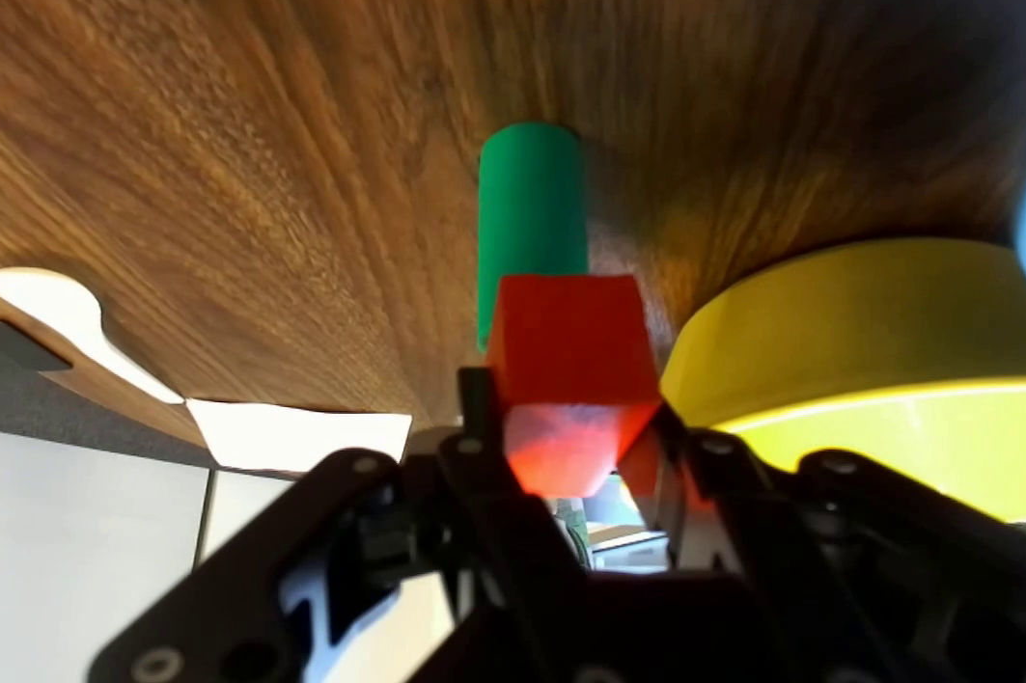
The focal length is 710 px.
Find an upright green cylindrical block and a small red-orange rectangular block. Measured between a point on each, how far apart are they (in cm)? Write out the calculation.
Upright green cylindrical block: pixel (530, 211), depth: about 17.8 cm
Small red-orange rectangular block: pixel (574, 343), depth: about 14.0 cm
Difference across the image: about 3.3 cm
Depth difference = 17.8 - 14.0 = 3.8 cm
Total distance = sqrt(difference across the image^2 + depth difference^2) = sqrt(3.3^2 + 3.8^2) = 5.0 cm
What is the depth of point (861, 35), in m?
0.16
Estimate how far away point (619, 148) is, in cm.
20.0
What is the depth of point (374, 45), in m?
0.17
